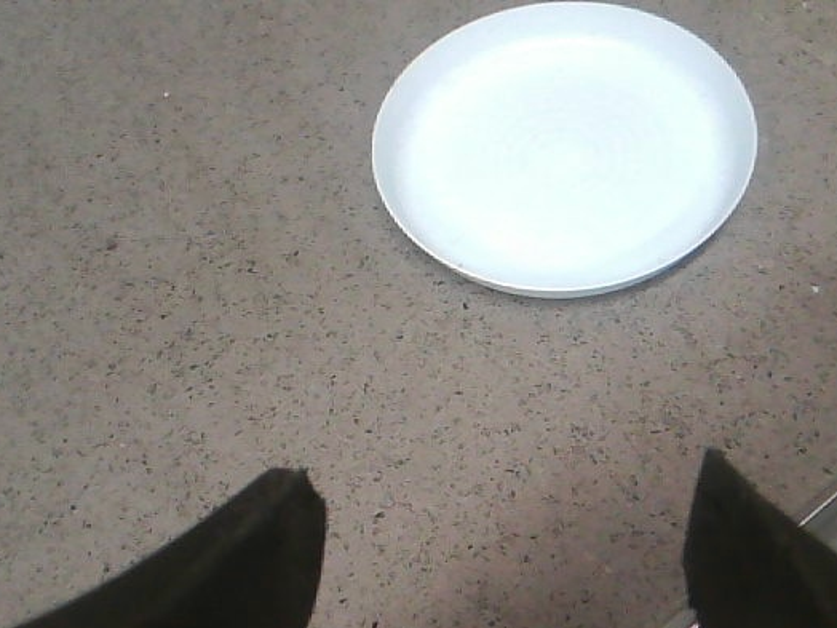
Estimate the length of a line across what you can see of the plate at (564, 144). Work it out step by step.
True span ~ 18.2 cm
Opposite edges: (372, 149), (756, 149)
Span in pixels = 756 - 372 = 384 px
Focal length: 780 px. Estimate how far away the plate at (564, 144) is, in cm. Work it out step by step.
Depth = focal length * true span / span in pixels = 780 * 18.2 / 384 = 37.0 cm
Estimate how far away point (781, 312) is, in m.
0.34
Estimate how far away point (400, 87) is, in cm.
40.3
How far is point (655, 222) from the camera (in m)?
0.37
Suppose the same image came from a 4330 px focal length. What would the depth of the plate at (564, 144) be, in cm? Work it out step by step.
Depth = focal length * true span / span in pixels = 4330 * 18.2 / 384 = 205.2 cm
